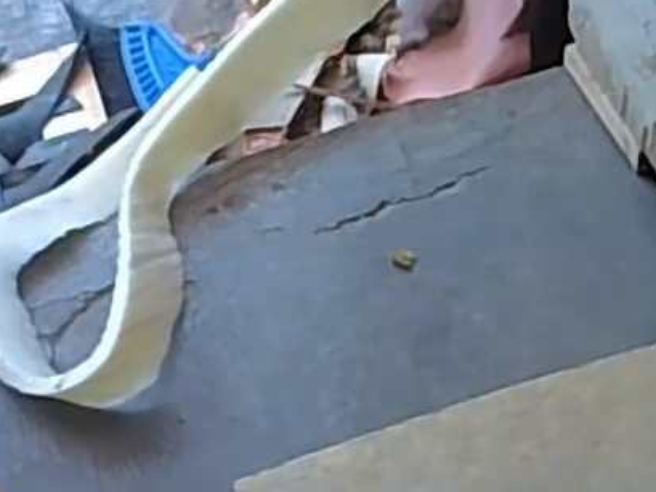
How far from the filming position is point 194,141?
91.6 centimetres

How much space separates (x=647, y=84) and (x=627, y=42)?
1.43 inches

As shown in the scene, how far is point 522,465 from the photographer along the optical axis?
0.609 m

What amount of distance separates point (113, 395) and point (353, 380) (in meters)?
0.177

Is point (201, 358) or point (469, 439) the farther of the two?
point (201, 358)

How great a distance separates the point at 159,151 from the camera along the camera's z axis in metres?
0.884

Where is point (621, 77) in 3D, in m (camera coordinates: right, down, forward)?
(0.235, -0.134, 0.867)

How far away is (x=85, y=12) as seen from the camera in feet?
4.213

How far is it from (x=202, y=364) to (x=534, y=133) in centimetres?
34.3

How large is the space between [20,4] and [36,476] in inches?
28.27

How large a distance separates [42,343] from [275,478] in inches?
11.71

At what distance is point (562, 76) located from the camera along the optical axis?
97.1 cm

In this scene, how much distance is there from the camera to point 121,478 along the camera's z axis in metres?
0.766

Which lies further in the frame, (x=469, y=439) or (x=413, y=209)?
(x=413, y=209)

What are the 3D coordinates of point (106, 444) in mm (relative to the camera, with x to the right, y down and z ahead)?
(-159, 144, 783)

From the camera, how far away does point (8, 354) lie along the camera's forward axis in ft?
2.682

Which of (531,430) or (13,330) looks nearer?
(531,430)

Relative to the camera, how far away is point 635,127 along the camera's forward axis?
86.4 cm

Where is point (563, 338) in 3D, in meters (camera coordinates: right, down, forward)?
(0.173, 0.069, 0.788)

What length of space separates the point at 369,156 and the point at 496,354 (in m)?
0.228

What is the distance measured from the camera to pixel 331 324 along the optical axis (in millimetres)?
819
